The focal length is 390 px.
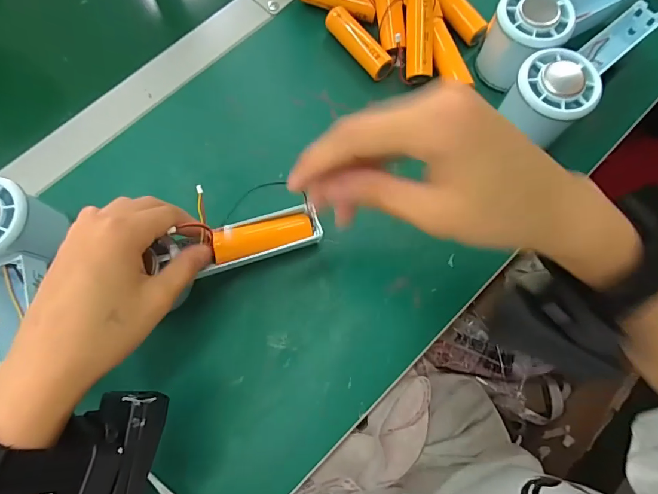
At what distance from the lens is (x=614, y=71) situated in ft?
1.14

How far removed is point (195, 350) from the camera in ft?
0.94

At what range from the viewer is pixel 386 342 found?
0.943ft

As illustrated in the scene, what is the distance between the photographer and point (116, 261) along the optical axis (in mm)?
192

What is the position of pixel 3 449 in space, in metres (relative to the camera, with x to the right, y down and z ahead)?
(-0.137, 0.085, 0.164)

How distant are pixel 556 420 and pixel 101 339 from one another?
2.558 ft

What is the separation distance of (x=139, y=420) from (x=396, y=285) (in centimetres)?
18.7

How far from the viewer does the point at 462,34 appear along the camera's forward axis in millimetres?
349

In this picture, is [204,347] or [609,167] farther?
[609,167]

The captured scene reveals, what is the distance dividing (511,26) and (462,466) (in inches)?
15.67

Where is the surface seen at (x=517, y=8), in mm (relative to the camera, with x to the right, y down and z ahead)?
(143, -181, 298)

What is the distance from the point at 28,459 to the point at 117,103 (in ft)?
0.91

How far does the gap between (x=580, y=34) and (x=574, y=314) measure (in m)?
0.29

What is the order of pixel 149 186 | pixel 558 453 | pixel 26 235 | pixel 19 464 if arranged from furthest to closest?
1. pixel 558 453
2. pixel 149 186
3. pixel 26 235
4. pixel 19 464

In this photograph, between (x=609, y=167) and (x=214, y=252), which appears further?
(x=609, y=167)

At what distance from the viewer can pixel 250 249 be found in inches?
10.71

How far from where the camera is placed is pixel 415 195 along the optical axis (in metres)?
0.17

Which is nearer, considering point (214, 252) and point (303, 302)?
point (214, 252)

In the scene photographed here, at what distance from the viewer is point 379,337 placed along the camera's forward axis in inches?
11.36

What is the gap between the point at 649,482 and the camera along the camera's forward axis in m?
0.25

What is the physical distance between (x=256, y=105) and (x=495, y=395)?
2.296 ft

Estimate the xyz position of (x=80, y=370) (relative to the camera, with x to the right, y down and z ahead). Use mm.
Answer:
(-116, 58, 184)

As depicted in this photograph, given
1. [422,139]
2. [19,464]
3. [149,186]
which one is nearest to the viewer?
[422,139]
